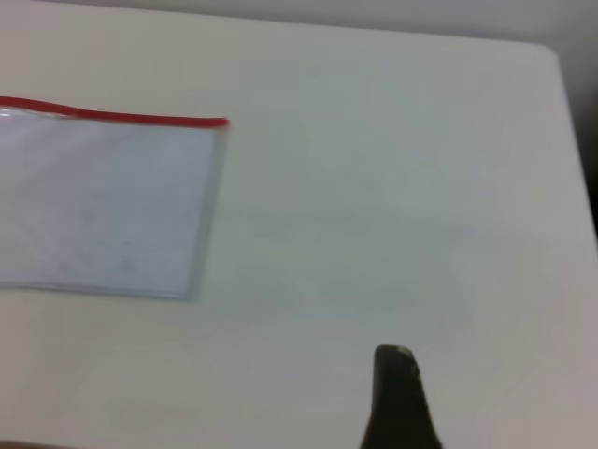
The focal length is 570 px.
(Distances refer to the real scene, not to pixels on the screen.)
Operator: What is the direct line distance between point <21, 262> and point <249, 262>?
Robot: roughly 0.232 meters
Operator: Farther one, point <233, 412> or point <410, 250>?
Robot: Point <410, 250>, by depth.
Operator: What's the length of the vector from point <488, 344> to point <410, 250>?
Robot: About 0.118 meters.
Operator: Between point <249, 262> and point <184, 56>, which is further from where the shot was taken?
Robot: Looks like point <184, 56>.
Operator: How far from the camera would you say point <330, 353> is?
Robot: Close to 0.533 meters.
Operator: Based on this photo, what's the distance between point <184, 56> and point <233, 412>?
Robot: Around 0.452 meters, point to point.
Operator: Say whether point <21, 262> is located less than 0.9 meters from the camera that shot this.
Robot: Yes
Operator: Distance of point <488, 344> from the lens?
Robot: Depth: 0.537 meters.
